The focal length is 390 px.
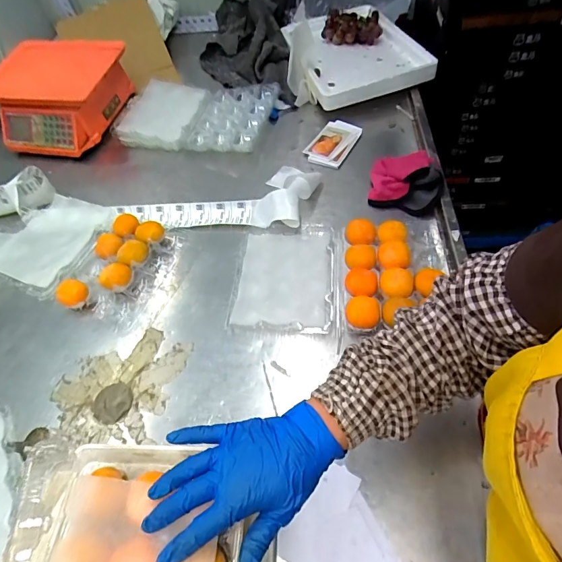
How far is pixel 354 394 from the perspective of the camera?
0.345 meters

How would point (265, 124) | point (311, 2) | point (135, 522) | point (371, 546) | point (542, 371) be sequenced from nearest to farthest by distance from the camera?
point (542, 371)
point (135, 522)
point (371, 546)
point (265, 124)
point (311, 2)

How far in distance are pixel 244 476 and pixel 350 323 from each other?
1.018 feet

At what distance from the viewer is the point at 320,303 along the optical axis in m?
0.627

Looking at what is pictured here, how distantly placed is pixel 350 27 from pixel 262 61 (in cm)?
23.3

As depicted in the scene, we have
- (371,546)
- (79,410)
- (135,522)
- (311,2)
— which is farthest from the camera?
(311,2)

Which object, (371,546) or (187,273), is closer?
(371,546)

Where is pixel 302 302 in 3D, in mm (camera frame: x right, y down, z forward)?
(36, 36, 642)

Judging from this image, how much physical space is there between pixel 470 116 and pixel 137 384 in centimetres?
103.1

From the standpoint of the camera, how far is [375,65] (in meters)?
0.905

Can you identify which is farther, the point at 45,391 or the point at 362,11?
the point at 362,11

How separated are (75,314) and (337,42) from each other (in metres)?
0.856

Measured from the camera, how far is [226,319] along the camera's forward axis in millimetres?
625

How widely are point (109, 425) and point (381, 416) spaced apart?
1.337ft

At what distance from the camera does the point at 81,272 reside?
696 millimetres

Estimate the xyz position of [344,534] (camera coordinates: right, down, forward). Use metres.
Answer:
(0.074, 0.297, 0.456)

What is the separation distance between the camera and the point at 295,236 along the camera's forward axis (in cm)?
71.6

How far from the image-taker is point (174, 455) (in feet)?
1.359

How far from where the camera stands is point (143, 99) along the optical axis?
892mm

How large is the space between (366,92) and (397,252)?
1.354 ft

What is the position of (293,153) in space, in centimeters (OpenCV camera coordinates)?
(2.7, -27.1, 83.0)

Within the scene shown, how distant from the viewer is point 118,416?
566mm

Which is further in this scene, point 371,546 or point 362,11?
point 362,11
